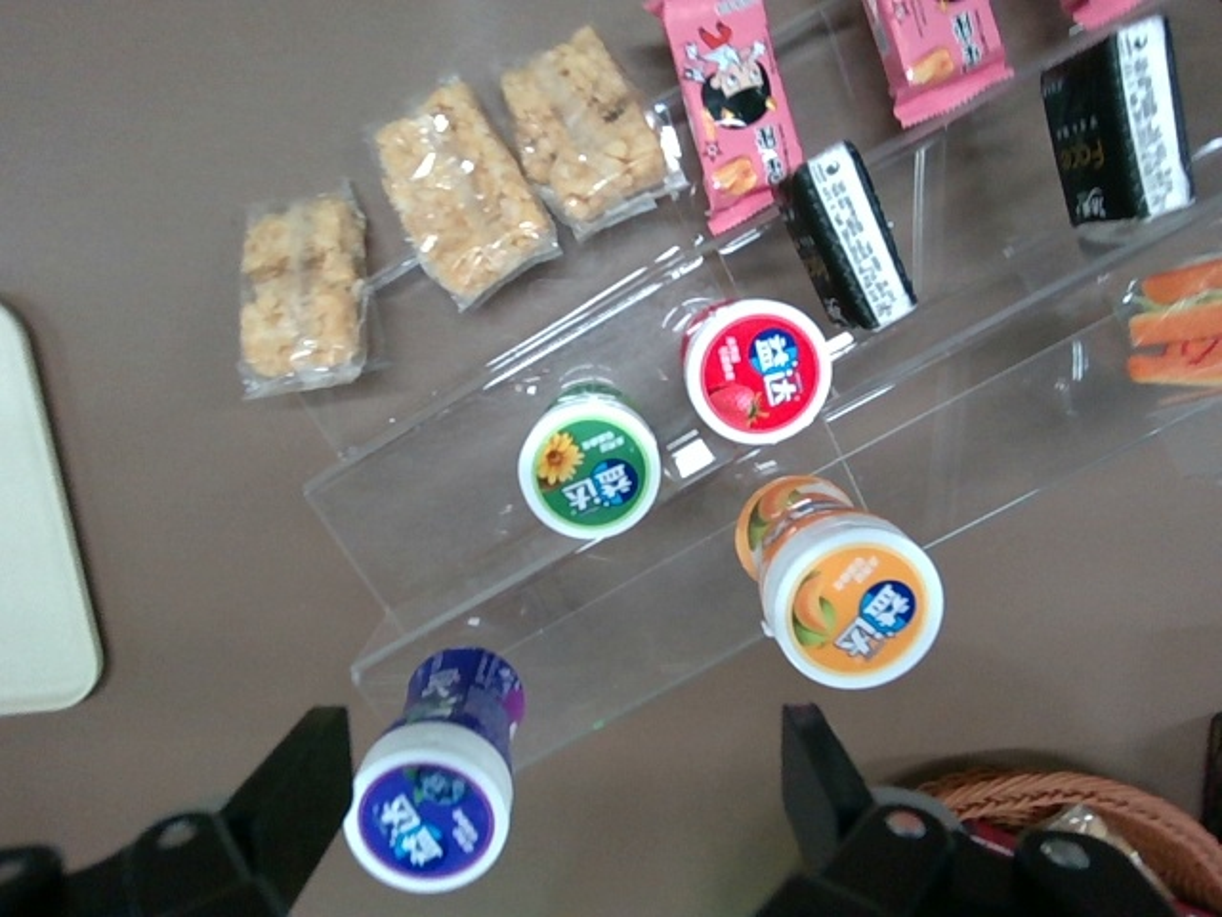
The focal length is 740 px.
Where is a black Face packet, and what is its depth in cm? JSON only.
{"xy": [1114, 109], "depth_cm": 29.2}
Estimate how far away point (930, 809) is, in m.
0.10
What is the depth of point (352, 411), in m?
0.45
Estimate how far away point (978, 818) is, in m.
0.46
